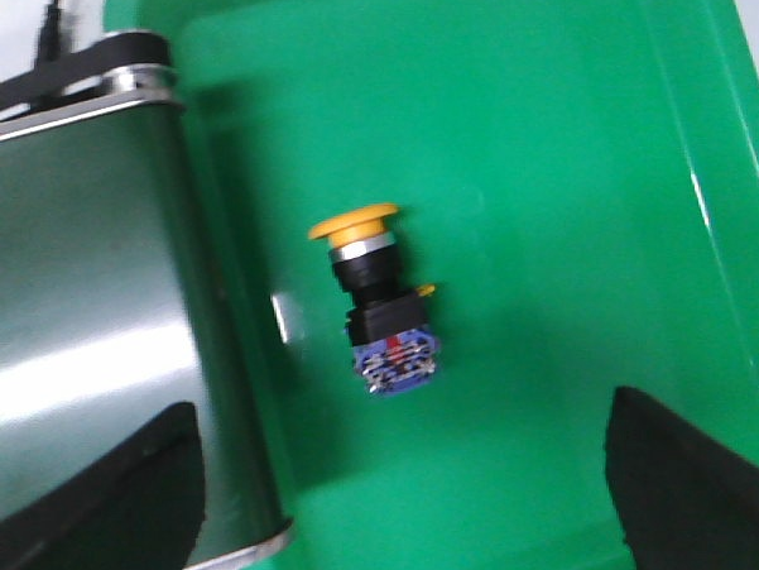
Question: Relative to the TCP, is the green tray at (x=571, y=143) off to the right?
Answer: Yes

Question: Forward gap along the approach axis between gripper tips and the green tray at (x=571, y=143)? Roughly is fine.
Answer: 8 in

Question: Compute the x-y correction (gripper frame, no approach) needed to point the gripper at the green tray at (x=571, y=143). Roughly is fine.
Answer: Right by 3 in / up by 1 in

